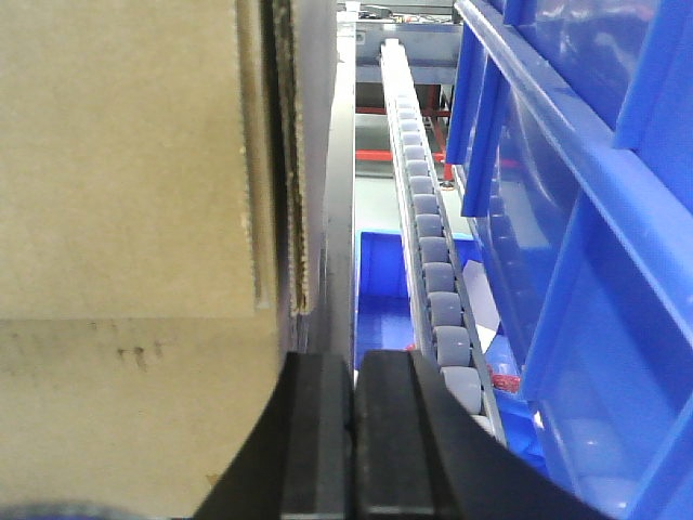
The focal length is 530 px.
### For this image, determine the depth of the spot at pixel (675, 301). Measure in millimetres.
Looks like 146 mm.

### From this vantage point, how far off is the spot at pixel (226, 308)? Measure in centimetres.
14.7 cm from the camera.

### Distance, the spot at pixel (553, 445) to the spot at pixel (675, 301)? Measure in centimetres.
roughly 17.1 cm

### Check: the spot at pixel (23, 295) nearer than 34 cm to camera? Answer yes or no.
Yes.

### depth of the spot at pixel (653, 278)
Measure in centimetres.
About 15.6 cm.

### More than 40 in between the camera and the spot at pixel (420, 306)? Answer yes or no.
No.

